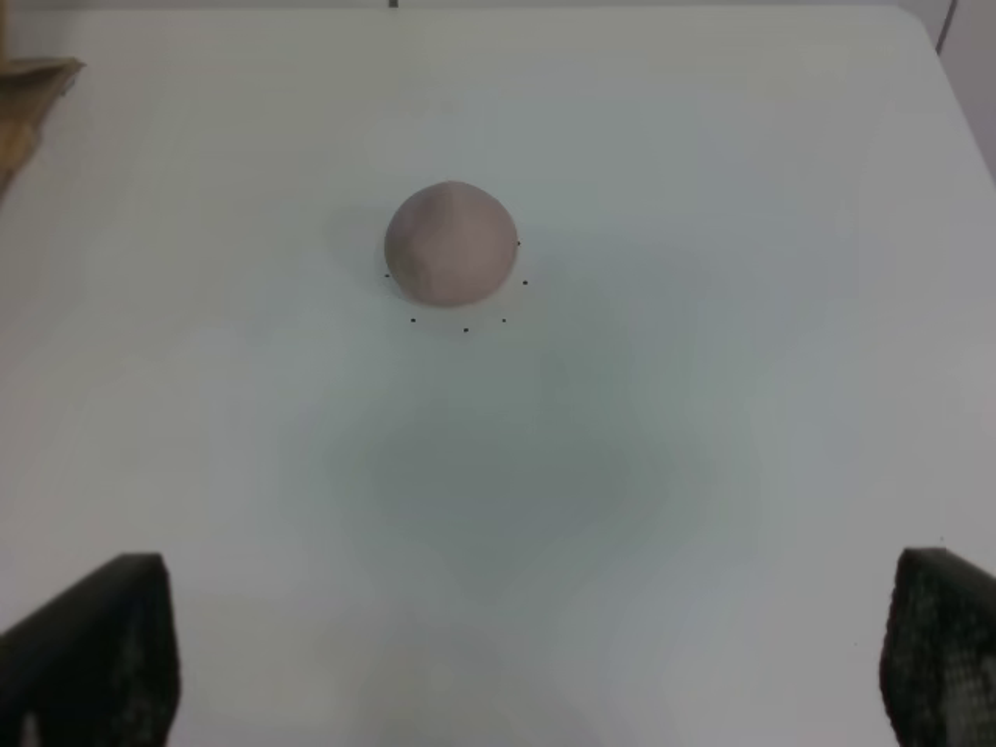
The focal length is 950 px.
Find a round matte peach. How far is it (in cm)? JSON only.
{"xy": [452, 243], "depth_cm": 48.1}
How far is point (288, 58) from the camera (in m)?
0.649
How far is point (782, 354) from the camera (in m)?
0.488
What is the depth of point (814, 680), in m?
0.380
